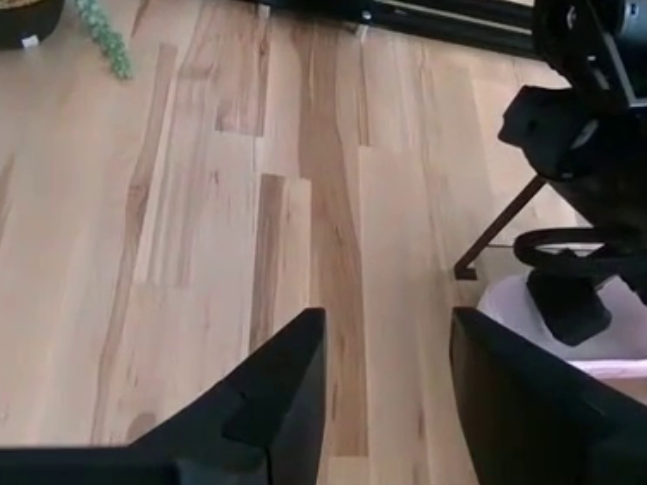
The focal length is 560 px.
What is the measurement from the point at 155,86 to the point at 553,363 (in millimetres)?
492

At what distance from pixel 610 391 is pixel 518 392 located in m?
0.01

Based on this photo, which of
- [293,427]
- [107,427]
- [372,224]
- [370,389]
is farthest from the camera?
[372,224]

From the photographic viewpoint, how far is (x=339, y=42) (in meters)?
0.59

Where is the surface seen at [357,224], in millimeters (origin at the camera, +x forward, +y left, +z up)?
(485, -30, 16)

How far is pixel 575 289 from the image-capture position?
14.56 inches

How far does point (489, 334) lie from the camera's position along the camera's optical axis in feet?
0.30

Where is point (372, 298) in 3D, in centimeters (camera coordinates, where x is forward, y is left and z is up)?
(45.3, -4.0, -4.5)

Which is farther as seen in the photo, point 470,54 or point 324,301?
point 470,54

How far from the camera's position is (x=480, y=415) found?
0.290 feet

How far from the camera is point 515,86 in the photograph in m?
0.63

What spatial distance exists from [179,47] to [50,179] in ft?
0.61

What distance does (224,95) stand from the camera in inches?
20.55

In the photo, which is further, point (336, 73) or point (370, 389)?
point (336, 73)

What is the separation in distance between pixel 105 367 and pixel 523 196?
0.32 m

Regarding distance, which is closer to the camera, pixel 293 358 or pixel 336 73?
pixel 293 358

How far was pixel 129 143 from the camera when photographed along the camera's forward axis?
47.2 cm

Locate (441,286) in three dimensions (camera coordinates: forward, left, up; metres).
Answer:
(0.474, -0.101, -0.037)

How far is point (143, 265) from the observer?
0.42m

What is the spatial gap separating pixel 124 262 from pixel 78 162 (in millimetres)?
97

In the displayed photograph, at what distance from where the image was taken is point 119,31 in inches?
20.84

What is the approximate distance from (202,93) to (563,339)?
370 mm

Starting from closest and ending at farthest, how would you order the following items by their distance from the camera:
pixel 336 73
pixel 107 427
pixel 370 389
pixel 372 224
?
pixel 107 427 < pixel 370 389 < pixel 372 224 < pixel 336 73
